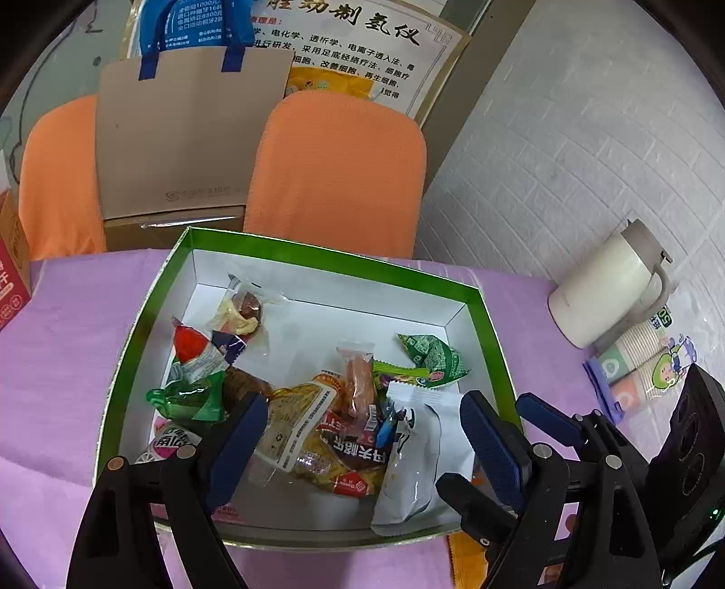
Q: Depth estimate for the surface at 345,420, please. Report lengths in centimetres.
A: Maybe 17.6 centimetres.
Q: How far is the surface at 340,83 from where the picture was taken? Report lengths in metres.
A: It's 0.567 metres away.
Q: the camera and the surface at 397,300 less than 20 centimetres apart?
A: No.
